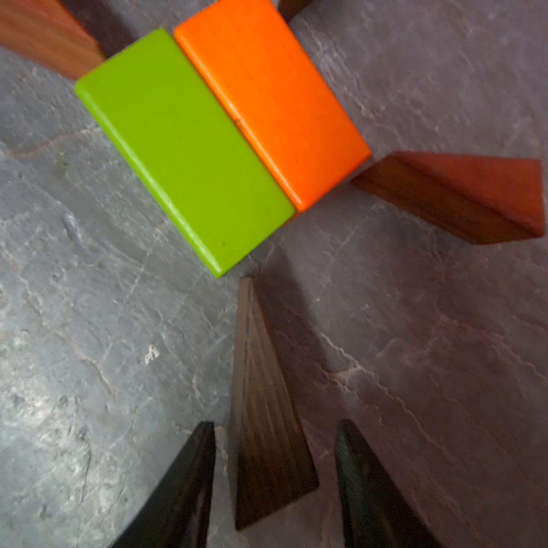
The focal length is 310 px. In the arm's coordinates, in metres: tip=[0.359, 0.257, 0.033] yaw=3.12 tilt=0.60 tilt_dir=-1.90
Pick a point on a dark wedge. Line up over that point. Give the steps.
Dark wedge: at (261, 371)
Spot straight below the gripper: (273, 443)
Error right in the image ~ -0.006 m
Error up in the image ~ 0.023 m
Image right, in the arm's axes = (cos(yaw), sin(yaw)) = (cos(3.12), sin(3.12)) = (-1.000, 0.022)
Image up, in the arm's axes = (-sin(yaw), cos(yaw)) = (-0.022, -1.000)
Move = error right * image right + error up * image up = -0.006 * (-1.000, 0.022) + 0.023 * (-0.022, -1.000) = (0.005, -0.023) m
New position = tip + move = (0.359, 0.257) + (0.005, -0.023) = (0.364, 0.234) m
Length of the move = sqrt(0.005**2 + (-0.023)**2) = 0.024 m
Lined up already (within 0.02 m)? 0.024 >= 0.02, so no
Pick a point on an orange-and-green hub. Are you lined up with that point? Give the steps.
Orange-and-green hub: at (183, 151)
Spot straight below the gripper: (273, 443)
Error right in the image ~ -0.030 m
Error up in the image ~ 0.078 m
Image right, in the arm's axes = (cos(yaw), sin(yaw)) = (cos(3.12), sin(3.12)) = (-1.000, 0.022)
Image up, in the arm's axes = (-sin(yaw), cos(yaw)) = (-0.022, -1.000)
Move = error right * image right + error up * image up = -0.030 * (-1.000, 0.022) + 0.078 * (-0.022, -1.000) = (0.028, -0.079) m
New position = tip + move = (0.359, 0.257) + (0.028, -0.079) = (0.387, 0.178) m
Length of the move = sqrt(0.028**2 + (-0.079)**2) = 0.084 m
Lined up (within 0.02 m)? 0.084 >= 0.02, so no
